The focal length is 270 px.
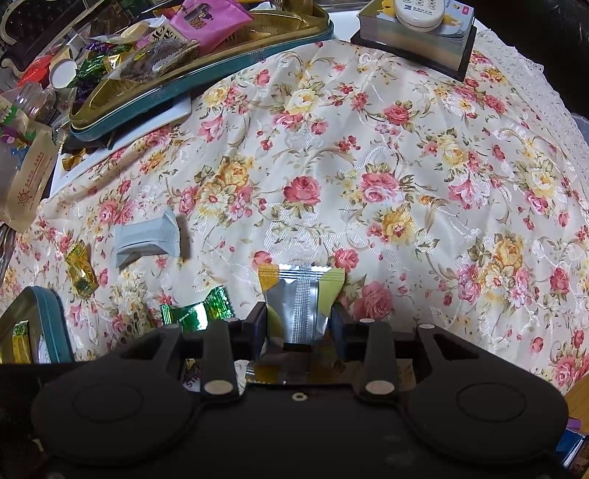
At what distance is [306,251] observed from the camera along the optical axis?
0.184 meters

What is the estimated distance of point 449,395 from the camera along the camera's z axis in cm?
4.9

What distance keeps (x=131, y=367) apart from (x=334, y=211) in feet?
0.516

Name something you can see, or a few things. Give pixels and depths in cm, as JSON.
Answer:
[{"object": "green candy", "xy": [199, 313], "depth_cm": 17.9}, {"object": "gold candy", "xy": [83, 269], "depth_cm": 20.0}, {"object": "grey packet", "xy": [147, 240], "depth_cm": 18.2}]

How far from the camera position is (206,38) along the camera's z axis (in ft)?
0.645

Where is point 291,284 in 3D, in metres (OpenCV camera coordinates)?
(-0.005, 0.022, 0.145)

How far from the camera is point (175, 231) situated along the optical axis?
7.31 inches

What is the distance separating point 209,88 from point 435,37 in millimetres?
223

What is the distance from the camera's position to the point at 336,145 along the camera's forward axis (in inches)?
7.93

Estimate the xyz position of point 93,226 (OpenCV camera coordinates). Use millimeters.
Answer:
(-217, -16, 227)

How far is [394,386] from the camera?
0.056m

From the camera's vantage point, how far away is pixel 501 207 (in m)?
0.168

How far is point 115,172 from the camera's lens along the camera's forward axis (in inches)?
9.09

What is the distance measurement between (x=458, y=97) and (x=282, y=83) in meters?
0.160

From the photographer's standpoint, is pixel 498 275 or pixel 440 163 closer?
pixel 498 275

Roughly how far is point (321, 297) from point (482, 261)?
119mm

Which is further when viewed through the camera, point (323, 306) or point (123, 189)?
point (123, 189)

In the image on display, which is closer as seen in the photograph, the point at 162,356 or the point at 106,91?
the point at 162,356
